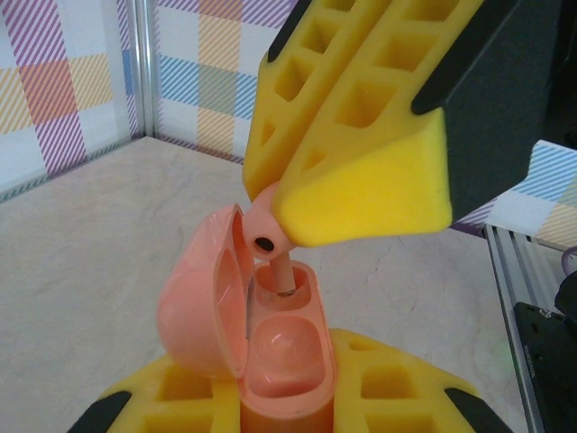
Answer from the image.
Operator: How far into the scene is the surface at (356, 67), counting from the camera in m?
Robot: 0.073
Operator: distance from camera to the charging case @ (290, 360) in m?
Robot: 0.076
Operator: How much distance separates the camera from the surface at (101, 268) in m?
Robot: 0.431
Operator: If you measured straight from the charging case @ (290, 360) to the surface at (356, 67) with a ruler, what would you get in m?
Robot: 0.063
